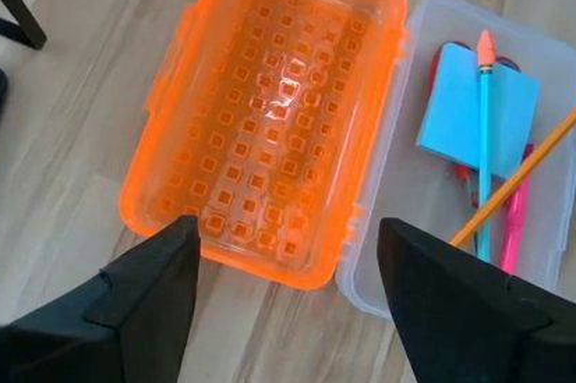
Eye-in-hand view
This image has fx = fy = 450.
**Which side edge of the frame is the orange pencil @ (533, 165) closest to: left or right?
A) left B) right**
B

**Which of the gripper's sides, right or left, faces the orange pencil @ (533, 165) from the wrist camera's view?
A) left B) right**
B

